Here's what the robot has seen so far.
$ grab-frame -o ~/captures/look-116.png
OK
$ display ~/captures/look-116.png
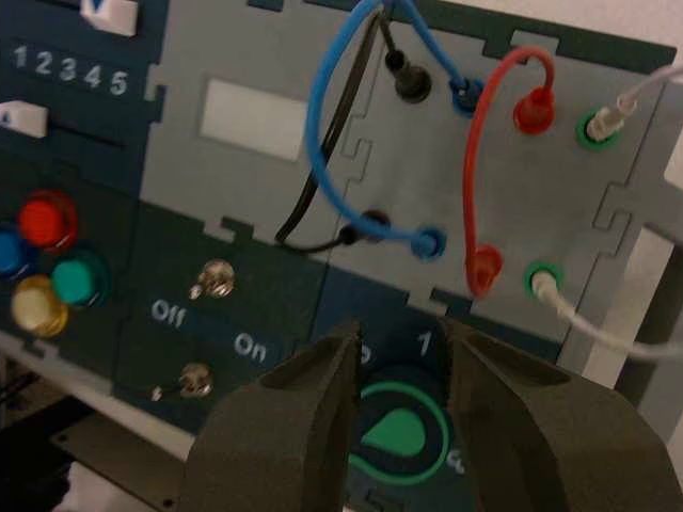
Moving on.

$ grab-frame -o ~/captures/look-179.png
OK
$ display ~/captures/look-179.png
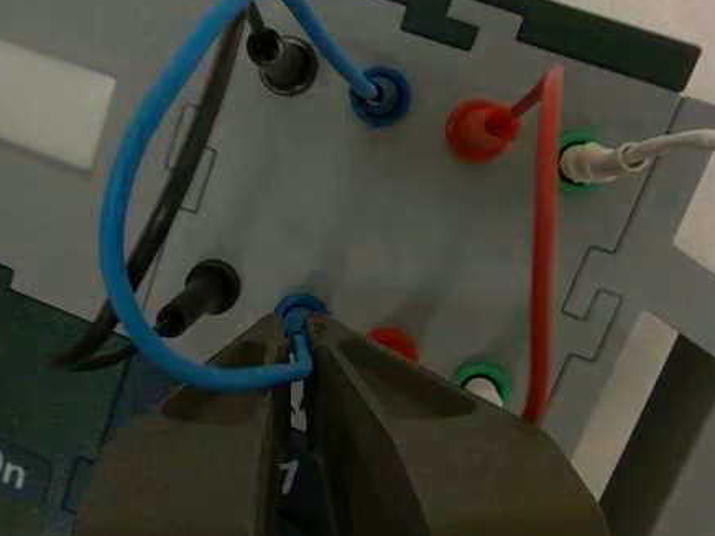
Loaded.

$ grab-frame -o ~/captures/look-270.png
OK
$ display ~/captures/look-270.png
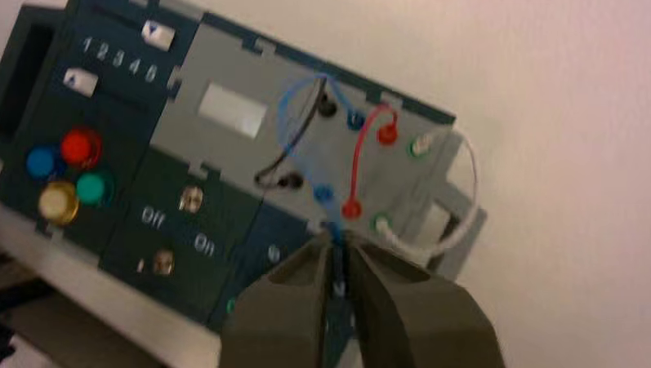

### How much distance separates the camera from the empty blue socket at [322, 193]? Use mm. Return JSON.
{"estimate_mm": 247}

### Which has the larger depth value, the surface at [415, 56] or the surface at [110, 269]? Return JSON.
{"estimate": "surface at [415, 56]"}

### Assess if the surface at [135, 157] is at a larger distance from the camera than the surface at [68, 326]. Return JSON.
{"estimate": false}

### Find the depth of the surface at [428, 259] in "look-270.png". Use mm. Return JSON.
{"estimate_mm": 261}

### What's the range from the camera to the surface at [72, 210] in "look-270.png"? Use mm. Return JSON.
{"estimate_mm": 268}

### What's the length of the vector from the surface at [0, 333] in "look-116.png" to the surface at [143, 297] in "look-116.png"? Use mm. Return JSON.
{"estimate_mm": 109}

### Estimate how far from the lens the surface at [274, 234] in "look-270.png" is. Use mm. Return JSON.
{"estimate_mm": 254}

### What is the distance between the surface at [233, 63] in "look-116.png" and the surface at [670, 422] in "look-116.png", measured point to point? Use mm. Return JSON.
{"estimate_mm": 226}

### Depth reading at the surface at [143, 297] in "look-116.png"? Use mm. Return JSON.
{"estimate_mm": 232}

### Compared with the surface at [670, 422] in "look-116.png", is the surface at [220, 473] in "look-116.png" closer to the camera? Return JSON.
{"estimate": true}

